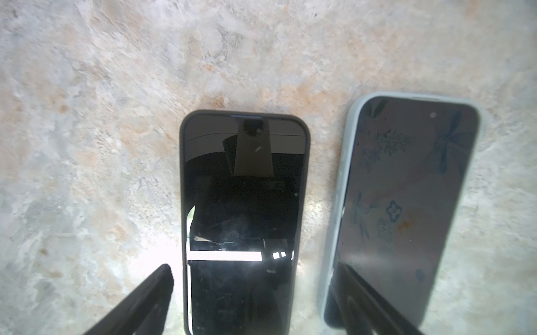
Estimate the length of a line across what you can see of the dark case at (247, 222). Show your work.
True size ~ 7.4 cm
Edges: (181, 222), (301, 222)
Size in the image = 301 - 181 = 120 px
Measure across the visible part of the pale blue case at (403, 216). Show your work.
True size ~ 7.5 cm
Edges: (333, 205), (451, 225)
Size in the image = sqrt((451 - 333)**2 + (225 - 205)**2) = 120 px
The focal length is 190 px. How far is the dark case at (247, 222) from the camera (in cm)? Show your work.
Depth = focal length * true size / size in the image = 190 * 7.4 / 120 = 11.7 cm
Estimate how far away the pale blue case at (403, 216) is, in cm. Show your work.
Depth = focal length * true size / size in the image = 190 * 7.5 / 120 = 11.9 cm
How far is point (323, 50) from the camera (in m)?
0.109
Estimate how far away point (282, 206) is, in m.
0.114
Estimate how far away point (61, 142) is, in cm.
11.7
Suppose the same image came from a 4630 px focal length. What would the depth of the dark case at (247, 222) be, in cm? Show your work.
Depth = focal length * true size / size in the image = 4630 * 7.4 / 120 = 285.5 cm
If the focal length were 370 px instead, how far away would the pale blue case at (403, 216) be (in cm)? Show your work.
Depth = focal length * true size / size in the image = 370 * 7.5 / 120 = 23.1 cm
